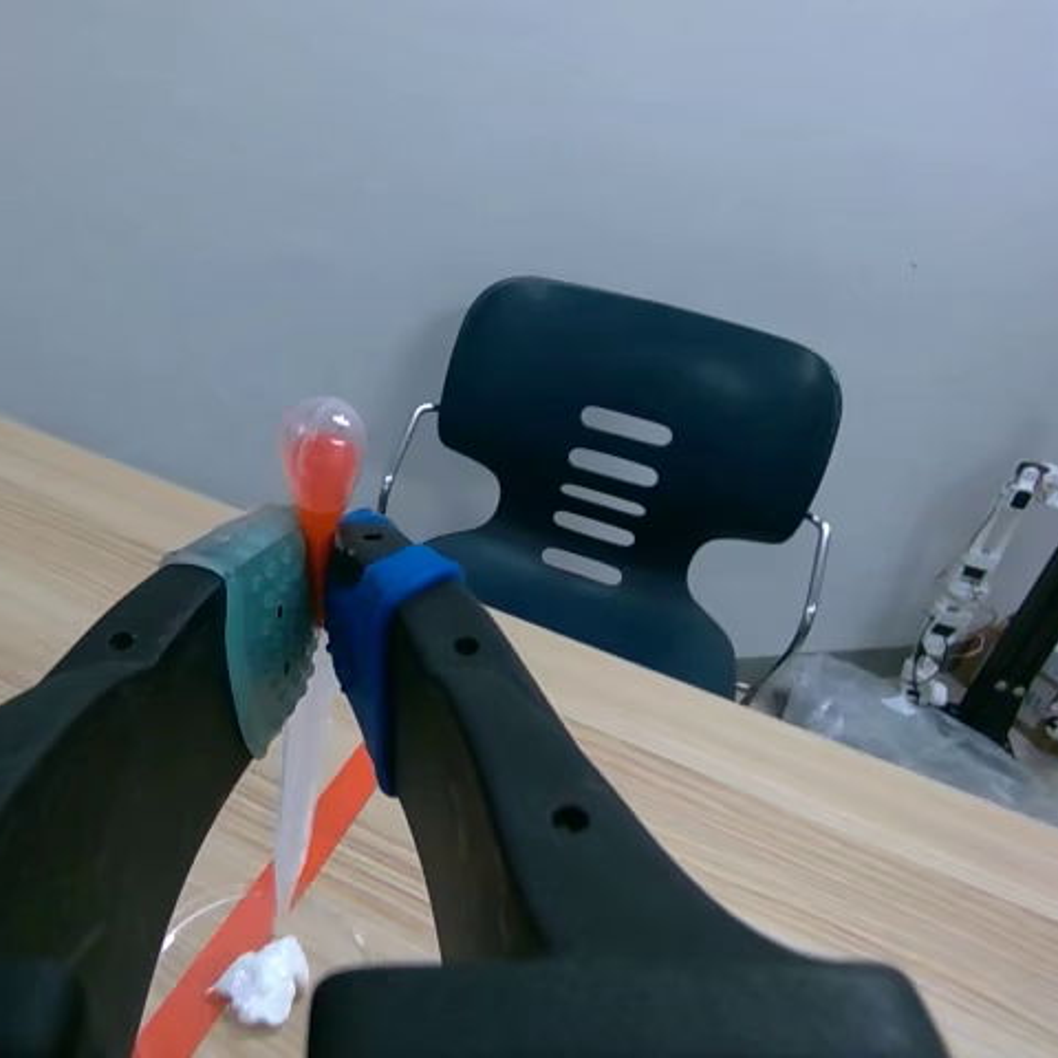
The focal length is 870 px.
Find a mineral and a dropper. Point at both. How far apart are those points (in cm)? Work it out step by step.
Mineral: at (261, 979), depth ≈ 30.9 cm
Dropper: at (303, 772), depth ≈ 14.8 cm
Difference across the image ≈ 12.6 cm
Depth difference = 30.9 - 14.8 = 16.1 cm
Distance = √(difference across the image² + depth difference²) = √(12.6² + 16.1²) = 20.4 cm
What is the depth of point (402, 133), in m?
1.04
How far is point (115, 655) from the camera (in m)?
0.08
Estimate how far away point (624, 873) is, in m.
0.06
